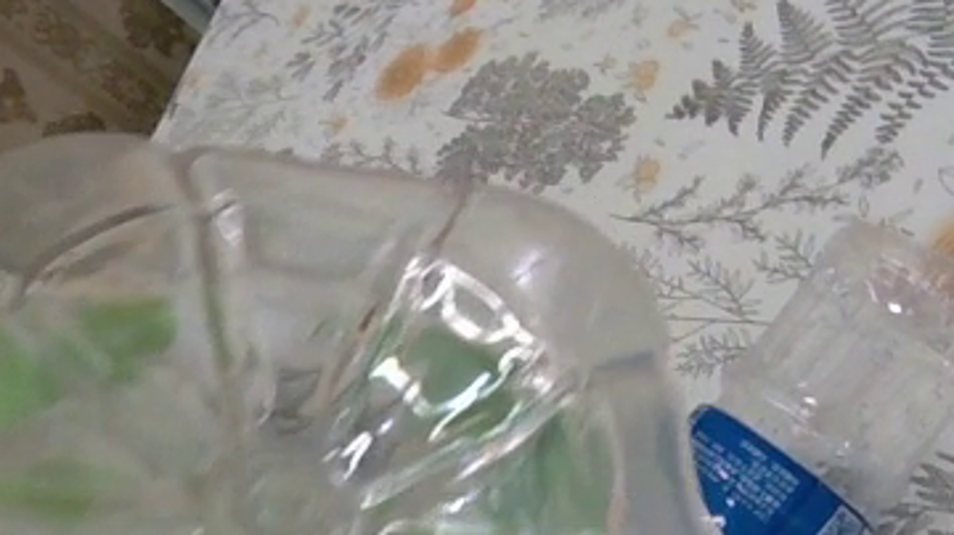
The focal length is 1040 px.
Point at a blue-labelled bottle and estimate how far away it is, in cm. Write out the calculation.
Location: (814, 438)
Opposite edges: (746, 353), (905, 489)
Apparent size = sqrt((905 - 746)^2 + (489 - 353)^2) = 209 px
Actual size ≈ 7.0 cm
Distance = focal length * actual size / apparent size = 1040 * 7.0 / 209 = 34.8 cm
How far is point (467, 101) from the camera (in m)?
0.57
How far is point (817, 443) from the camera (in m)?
0.32
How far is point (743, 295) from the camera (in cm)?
39.9
